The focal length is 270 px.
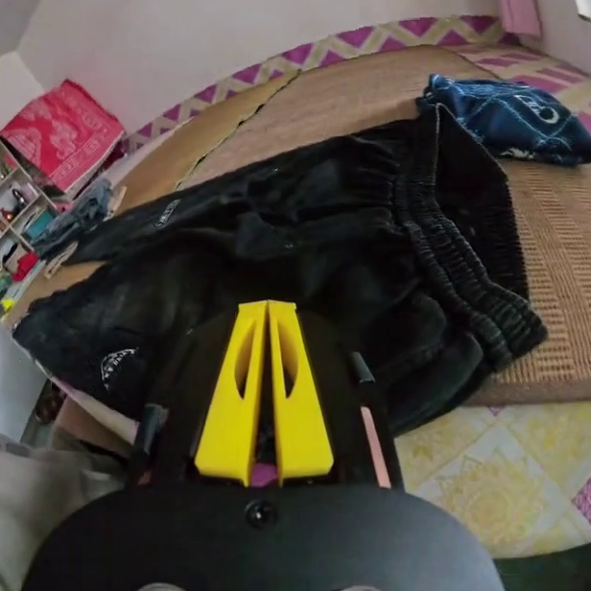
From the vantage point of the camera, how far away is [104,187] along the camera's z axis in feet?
3.838

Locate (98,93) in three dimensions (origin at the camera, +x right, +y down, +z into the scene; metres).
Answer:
(-2.663, -2.875, 2.527)

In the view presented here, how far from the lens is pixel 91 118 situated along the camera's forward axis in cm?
264.1

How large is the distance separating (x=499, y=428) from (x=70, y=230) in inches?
68.05

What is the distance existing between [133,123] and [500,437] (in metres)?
4.492

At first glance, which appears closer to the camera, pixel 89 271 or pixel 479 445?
pixel 479 445

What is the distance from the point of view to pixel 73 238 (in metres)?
1.130

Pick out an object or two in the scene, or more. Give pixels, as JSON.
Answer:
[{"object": "jeans", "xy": [343, 240]}, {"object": "dark blue garment", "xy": [511, 115]}]

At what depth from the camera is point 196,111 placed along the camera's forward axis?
2777mm

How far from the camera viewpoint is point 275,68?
225.0cm

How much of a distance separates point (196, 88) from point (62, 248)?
257.7 centimetres

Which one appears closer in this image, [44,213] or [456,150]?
[456,150]

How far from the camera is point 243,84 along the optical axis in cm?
245.0

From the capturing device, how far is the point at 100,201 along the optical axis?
3.656 ft

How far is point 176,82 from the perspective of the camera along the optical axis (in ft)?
8.033

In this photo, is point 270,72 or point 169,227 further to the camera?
point 270,72

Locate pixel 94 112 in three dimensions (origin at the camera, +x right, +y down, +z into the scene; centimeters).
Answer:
(-275.3, -262.8, 264.8)

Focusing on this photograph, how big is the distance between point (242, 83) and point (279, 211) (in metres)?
2.888
